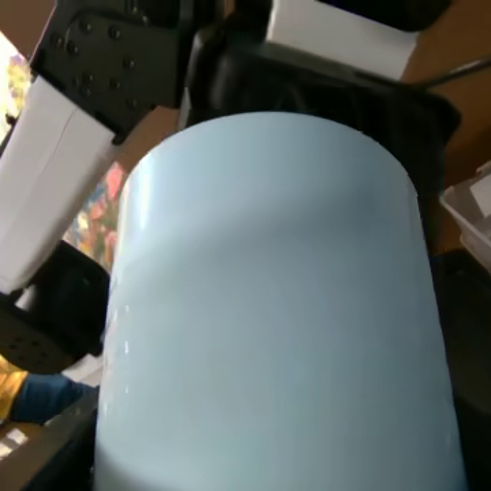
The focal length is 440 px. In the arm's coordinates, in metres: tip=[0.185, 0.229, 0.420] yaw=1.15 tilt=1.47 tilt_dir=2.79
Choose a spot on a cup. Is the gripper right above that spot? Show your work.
Cup: at (270, 300)
Spot straight below the gripper: (265, 406)
Offset right in the picture ≈ 0.021 m
Offset up in the picture ≈ -0.009 m (measured parallel to the ground, though from here the point appears above the landing spot)
Picture right, in the arm's axes = (cos(yaw), sin(yaw)) = (cos(1.15), sin(1.15)) = (0.408, 0.913)
Picture up, in the arm's axes = (-sin(yaw), cos(yaw)) = (-0.913, 0.408)
Move = offset right × picture right + offset up × picture up = 0.021 × (0.408, 0.913) + (-0.009) × (-0.913, 0.408) = (0.017, 0.016) m
Target = tip + move = (0.185, 0.229) + (0.017, 0.016) = (0.202, 0.245) m
Length of the move = √(0.017² + 0.016²) = 0.023 m
Lined up (within 0.02 m)? 0.023 ≥ 0.02, so no
